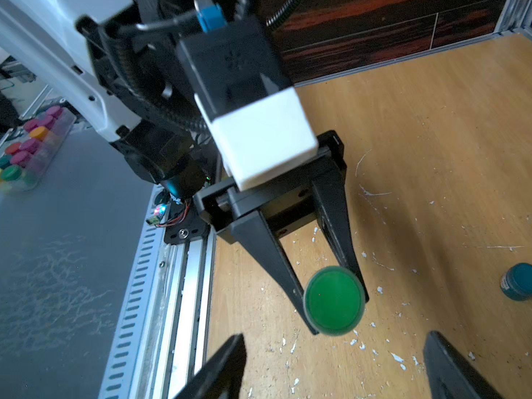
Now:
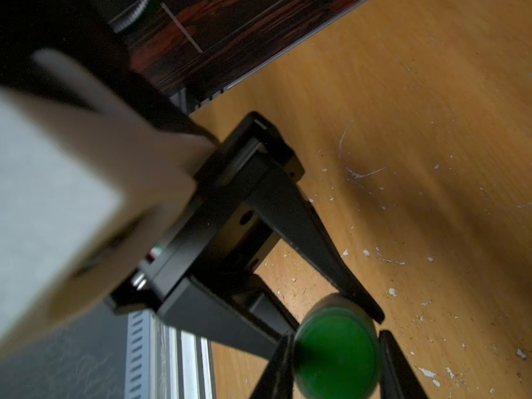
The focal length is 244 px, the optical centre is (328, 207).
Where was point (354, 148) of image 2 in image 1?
[368, 171]
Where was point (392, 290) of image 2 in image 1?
[379, 288]
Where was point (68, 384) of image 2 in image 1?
[57, 310]
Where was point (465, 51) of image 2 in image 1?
[468, 123]
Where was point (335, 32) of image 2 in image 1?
[369, 78]
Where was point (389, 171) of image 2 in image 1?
[394, 196]
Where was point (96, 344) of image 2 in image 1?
[94, 280]
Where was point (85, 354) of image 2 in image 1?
[81, 286]
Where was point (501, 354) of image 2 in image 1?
hidden
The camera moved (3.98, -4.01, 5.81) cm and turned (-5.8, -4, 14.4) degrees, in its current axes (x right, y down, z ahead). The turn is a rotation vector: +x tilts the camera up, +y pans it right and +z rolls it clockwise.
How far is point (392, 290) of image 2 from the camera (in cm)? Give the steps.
Match in image 1: (379, 288)
Lens distortion: small, but non-square pixels can throw off triangulation
Estimated depth ~ 26.6 cm
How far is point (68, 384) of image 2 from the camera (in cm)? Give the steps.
Match in image 1: (57, 310)
Lens distortion: small, but non-square pixels can throw off triangulation
Estimated depth ~ 35.6 cm
